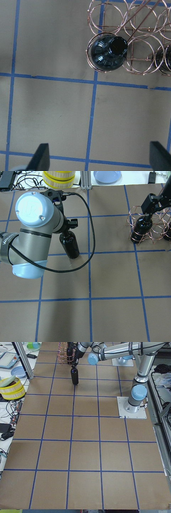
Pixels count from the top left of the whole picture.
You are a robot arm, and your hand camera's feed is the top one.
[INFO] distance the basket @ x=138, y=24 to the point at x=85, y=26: 0.155 meters
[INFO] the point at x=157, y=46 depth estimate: 0.470 meters
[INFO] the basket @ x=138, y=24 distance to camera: 0.470 meters
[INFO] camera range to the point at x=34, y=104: 0.494 meters
